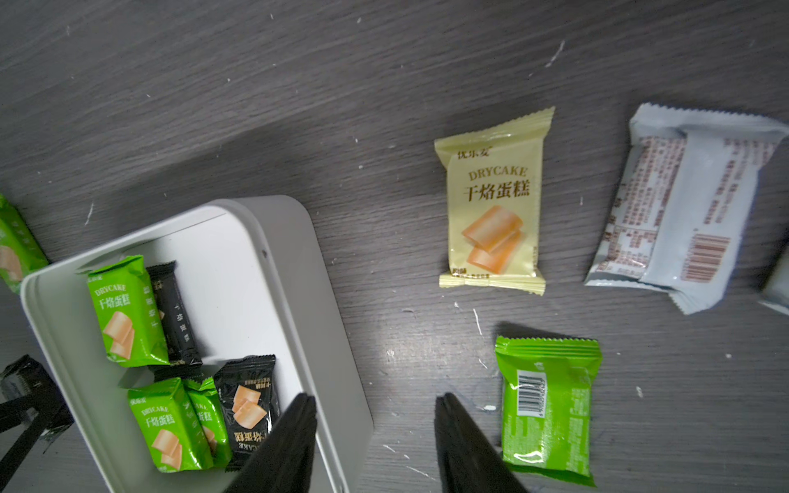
1. Which horizontal and vertical shift centers the end effector on the off-white storage box located at (298, 272)?
Options: right: 0.05m; up: 0.01m | left: 0.05m; up: 0.01m
left: 0.05m; up: 0.01m
2. how much do we shift the wrist sideways to center the fingers on the green packet located at (128, 311)
Options: left: 0.18m | right: 0.18m
left: 0.18m
3. Distance the end effector must still advance to come level with the off-white storage box located at (298, 272)?
Options: 0.13m | 0.03m | 0.07m
0.07m
4. How far in front of the end effector tip, along its axis, is the green packet located at (128, 311)?
Options: 0.09m | 0.14m
0.09m
